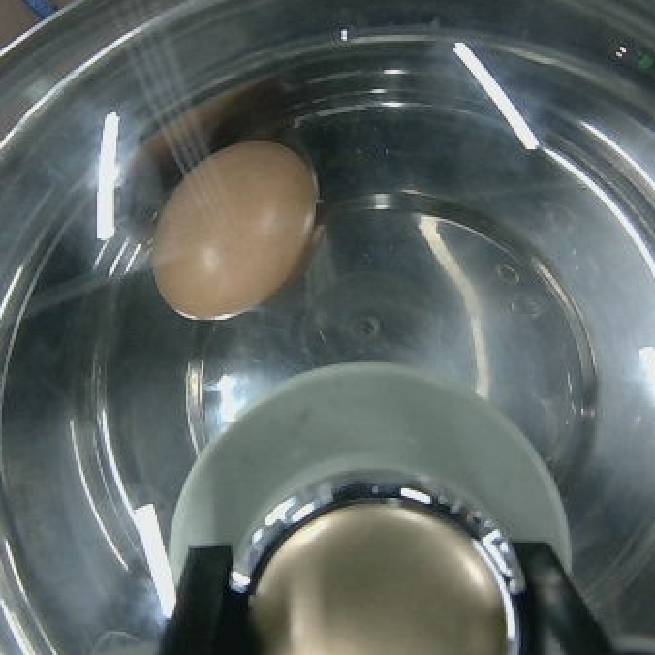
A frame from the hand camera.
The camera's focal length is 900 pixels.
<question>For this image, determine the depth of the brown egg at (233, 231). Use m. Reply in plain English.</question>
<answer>From where the picture was taken, the brown egg at (233, 231) is about 0.264 meters away.</answer>
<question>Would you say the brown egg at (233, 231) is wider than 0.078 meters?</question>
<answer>Nope</answer>
